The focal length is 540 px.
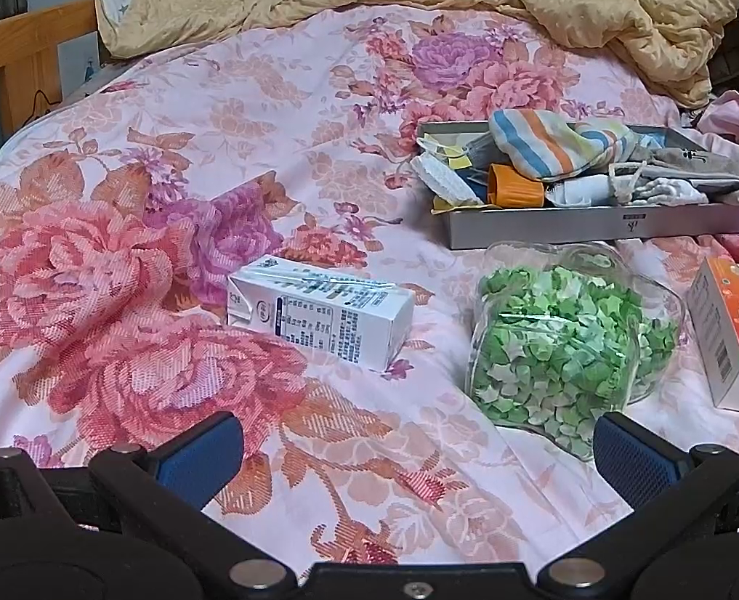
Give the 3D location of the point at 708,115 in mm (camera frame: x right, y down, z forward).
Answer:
(480, -266, 636)

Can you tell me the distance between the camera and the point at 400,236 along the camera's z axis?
46.6 cm

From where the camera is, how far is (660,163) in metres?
0.462

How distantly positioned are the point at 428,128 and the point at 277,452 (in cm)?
49.6

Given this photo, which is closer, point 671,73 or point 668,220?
point 668,220

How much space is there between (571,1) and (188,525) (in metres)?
0.854

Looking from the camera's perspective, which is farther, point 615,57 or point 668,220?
point 615,57

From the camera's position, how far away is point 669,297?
0.370 meters

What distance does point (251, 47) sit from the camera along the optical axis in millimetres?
699

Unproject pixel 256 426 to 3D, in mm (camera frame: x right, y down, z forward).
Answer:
(-56, 62, 260)

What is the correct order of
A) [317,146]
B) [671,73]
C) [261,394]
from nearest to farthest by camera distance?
1. [261,394]
2. [317,146]
3. [671,73]

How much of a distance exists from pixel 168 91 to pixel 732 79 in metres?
0.910

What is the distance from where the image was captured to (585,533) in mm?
230

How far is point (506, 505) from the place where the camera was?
0.234 metres

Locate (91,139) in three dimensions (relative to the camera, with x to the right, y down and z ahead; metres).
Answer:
(-0.230, -0.128, 0.390)

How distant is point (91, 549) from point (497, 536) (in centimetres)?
19.3

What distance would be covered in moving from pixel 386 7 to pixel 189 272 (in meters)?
0.633

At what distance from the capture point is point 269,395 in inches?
10.87

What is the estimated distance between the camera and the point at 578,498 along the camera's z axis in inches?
9.78

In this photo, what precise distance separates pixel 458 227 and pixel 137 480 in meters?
0.388

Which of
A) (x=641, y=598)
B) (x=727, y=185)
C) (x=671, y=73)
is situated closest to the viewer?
(x=641, y=598)

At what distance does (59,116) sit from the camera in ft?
1.301

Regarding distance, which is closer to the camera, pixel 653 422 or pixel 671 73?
pixel 653 422
